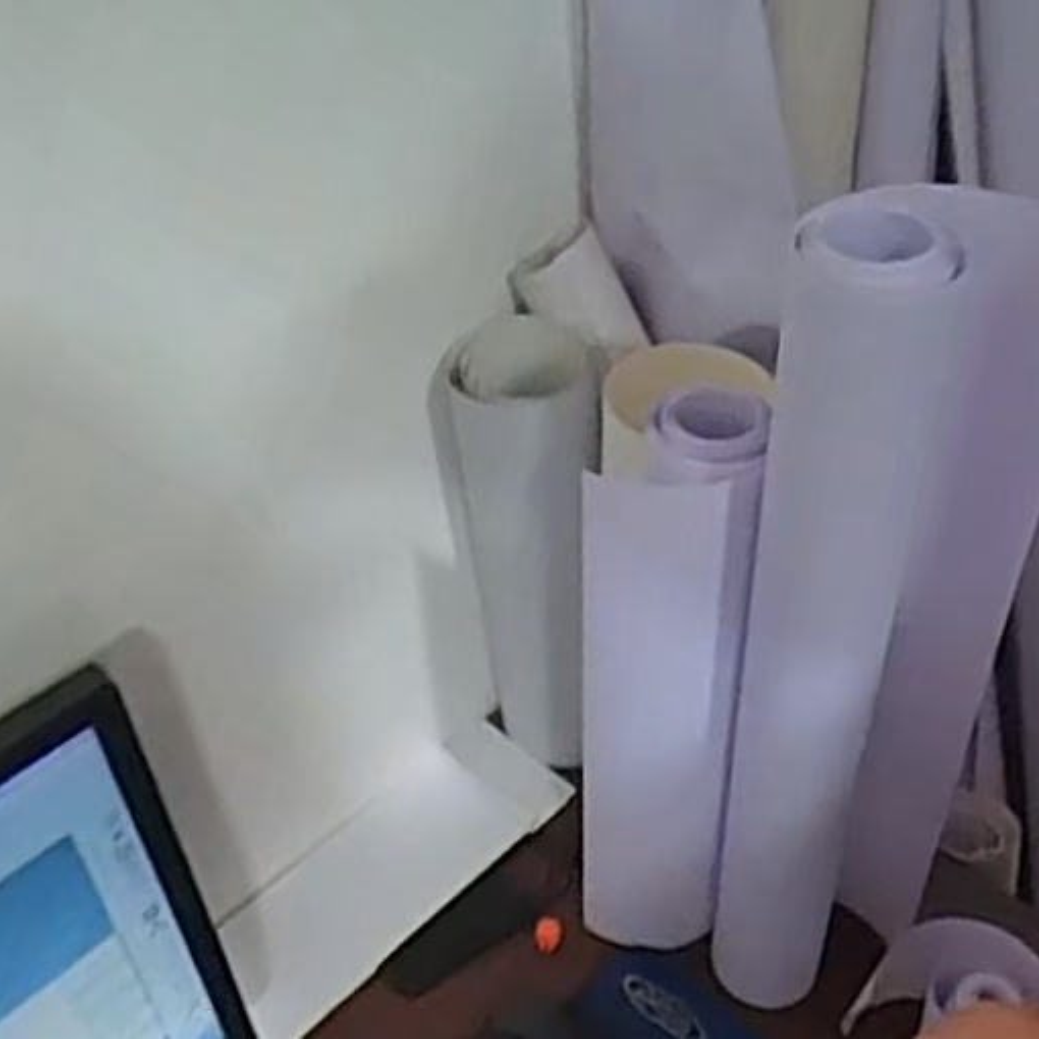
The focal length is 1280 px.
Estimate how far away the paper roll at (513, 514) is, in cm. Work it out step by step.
Edge pixels: (525, 313), (525, 753)
Actual size ≈ 26.9 cm
Apparent size = 753 - 313 = 440 px
Depth = focal length · actual size / apparent size = 1280 · 26.9 / 440 = 78.3 cm
